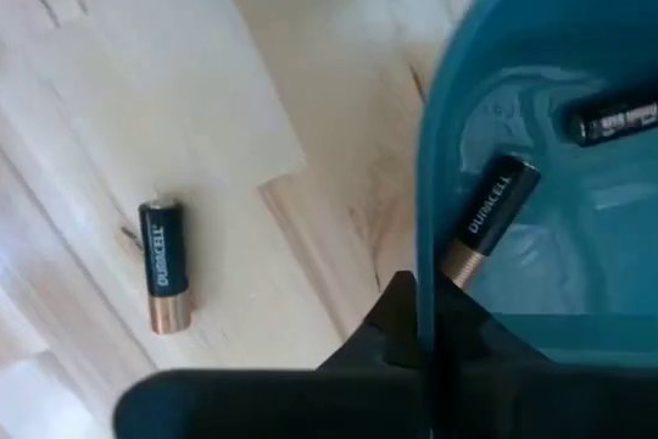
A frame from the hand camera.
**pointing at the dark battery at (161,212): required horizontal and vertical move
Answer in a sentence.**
Aiming the tool tip at the dark battery at (161,212) without moving forward requires 7.7 centimeters left and 1.5 centimeters up.

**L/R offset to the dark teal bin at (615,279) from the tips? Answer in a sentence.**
Relative to the jaws, the side-to-side position of the dark teal bin is 7.7 centimeters right.

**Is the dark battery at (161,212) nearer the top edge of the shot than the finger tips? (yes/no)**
Yes.

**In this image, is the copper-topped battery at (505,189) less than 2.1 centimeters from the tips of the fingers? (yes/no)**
no

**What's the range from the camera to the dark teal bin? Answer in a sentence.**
The distance between the lens and the dark teal bin is 14.0 centimeters.

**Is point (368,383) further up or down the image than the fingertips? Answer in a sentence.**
Point (368,383) is further down in the image.

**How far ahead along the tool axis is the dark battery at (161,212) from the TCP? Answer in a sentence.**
Along where the gripper points, the separation between its tips and the dark battery at (161,212) is 2.2 centimeters.

